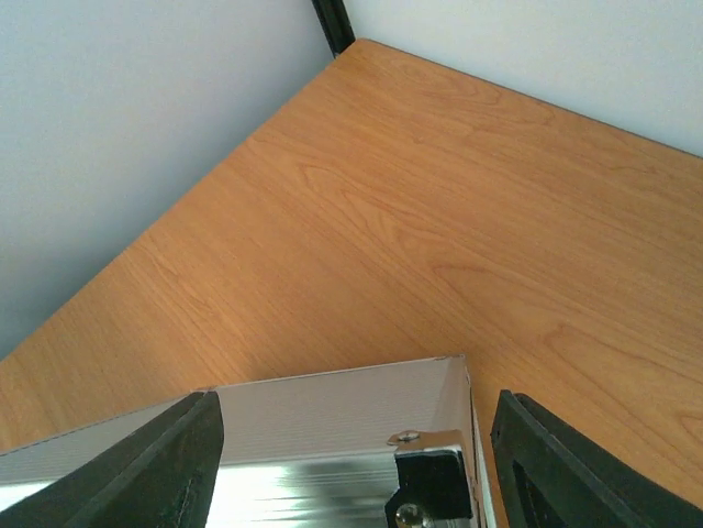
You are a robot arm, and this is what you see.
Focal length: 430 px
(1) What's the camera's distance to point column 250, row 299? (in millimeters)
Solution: roughly 422 mm
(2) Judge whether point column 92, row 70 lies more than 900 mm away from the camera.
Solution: no
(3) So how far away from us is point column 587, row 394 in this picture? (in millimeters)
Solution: roughly 297 mm
